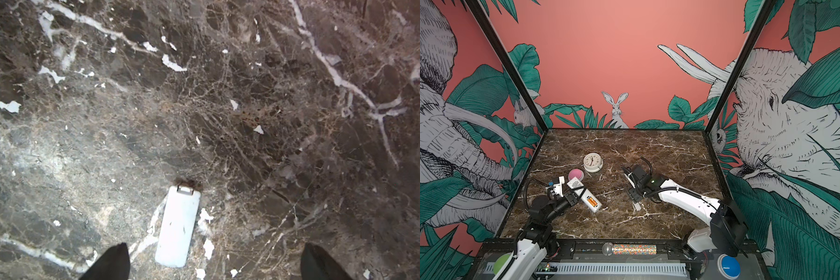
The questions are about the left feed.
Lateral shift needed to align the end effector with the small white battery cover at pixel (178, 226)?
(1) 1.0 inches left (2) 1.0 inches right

(1) 1.0 inches left

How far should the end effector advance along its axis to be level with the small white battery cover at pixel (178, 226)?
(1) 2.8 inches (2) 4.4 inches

(1) 2.8 inches

